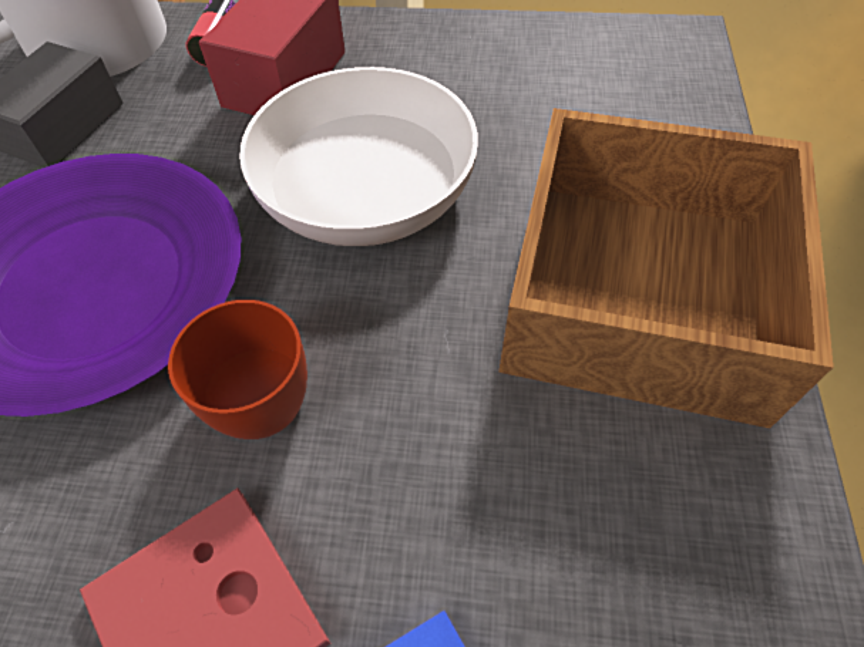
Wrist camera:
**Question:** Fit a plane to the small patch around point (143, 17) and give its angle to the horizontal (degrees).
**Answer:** 90

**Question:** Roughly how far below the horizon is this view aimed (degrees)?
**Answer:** 56

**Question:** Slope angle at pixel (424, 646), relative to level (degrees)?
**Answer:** 0

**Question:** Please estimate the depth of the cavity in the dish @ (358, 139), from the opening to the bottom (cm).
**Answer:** 2.1

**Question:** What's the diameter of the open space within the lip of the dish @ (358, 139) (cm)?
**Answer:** 10.9

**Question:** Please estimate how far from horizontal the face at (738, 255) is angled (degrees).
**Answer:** 0

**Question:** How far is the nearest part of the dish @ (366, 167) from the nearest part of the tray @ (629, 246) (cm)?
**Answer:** 3.1

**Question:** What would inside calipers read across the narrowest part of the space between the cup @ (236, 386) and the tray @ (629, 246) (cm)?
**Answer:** 7.6

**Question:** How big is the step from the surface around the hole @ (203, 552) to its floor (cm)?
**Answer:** 0.5

